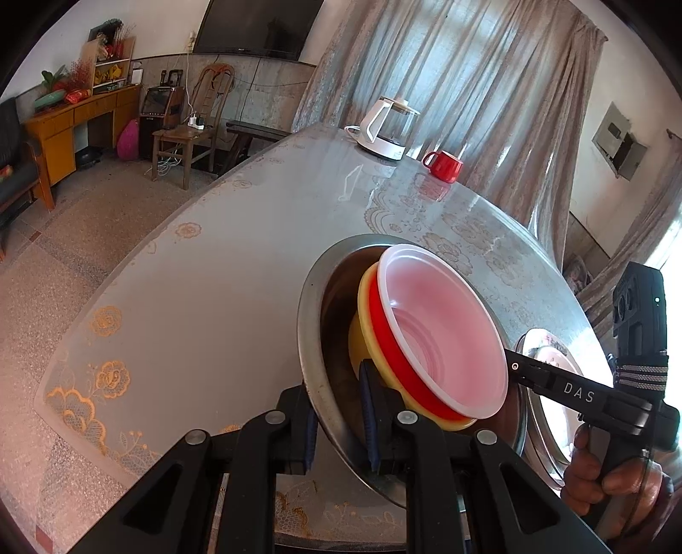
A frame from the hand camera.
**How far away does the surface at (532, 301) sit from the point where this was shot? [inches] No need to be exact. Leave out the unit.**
16

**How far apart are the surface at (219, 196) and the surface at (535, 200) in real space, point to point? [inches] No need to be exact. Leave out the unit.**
81

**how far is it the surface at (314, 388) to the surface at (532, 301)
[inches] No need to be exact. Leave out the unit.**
19

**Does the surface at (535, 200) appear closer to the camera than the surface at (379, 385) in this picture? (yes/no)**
No

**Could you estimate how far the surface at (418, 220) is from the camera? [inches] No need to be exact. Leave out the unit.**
16

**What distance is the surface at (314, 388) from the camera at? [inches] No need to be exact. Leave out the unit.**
4

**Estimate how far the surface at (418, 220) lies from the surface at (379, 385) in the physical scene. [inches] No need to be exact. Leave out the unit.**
15

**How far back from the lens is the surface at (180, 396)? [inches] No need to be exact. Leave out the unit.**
5

